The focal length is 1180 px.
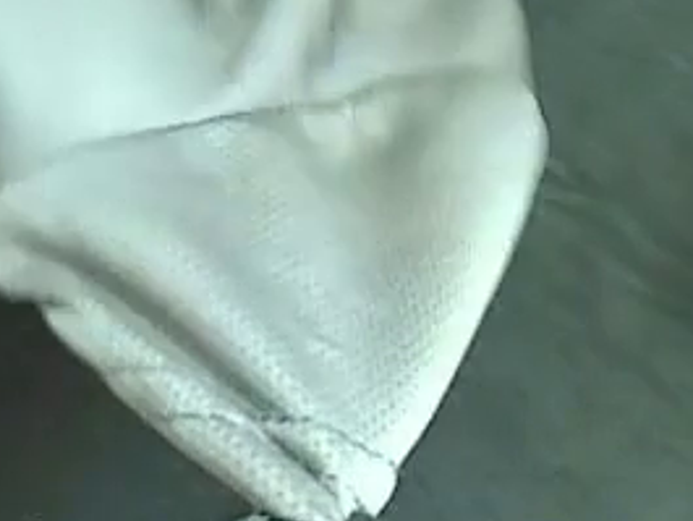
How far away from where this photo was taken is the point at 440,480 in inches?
10.98

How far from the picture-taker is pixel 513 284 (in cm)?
27.7

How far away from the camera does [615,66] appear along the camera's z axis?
27.6 centimetres

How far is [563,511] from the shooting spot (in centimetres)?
28.4

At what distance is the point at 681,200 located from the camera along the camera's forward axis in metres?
0.280
